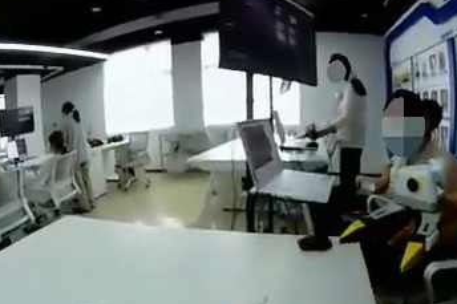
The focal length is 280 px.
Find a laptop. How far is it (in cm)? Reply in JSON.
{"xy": [275, 181], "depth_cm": 107.6}
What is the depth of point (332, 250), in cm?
76.5
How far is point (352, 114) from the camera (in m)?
2.32
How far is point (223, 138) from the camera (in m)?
4.91
